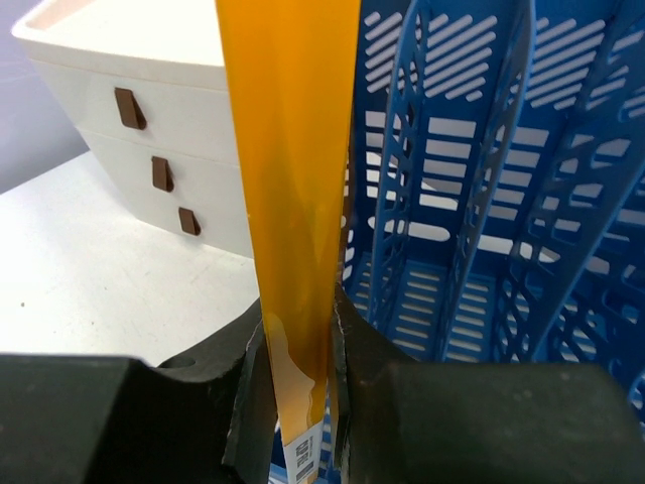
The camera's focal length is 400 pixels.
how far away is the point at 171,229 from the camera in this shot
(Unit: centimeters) 52.7 centimeters
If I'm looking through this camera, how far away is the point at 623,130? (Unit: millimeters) 190 millimeters
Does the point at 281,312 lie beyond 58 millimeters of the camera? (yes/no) yes
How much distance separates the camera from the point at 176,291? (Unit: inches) 18.5 inches
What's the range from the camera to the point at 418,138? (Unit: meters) 0.322 meters
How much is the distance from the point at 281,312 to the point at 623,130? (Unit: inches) 7.8 inches
